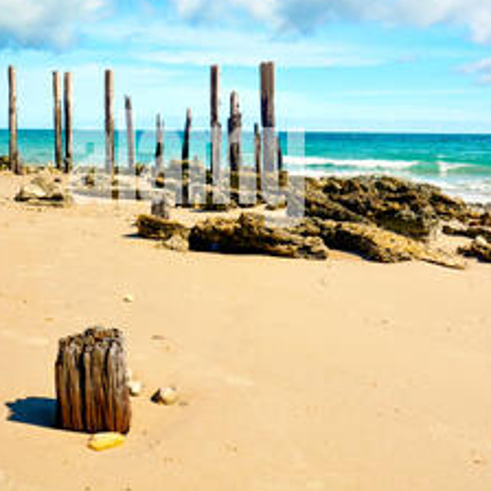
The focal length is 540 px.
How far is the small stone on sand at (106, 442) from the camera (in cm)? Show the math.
Endpoints: (87, 443), (125, 439)
Real size ≈ 22.0 cm
Size in the image = sqrt((125 - 87)^2 + (443 - 439)^2) = 38 px
Distance = focal length * real size / size in the image = 540 * 22.0 / 38 = 312.6 cm
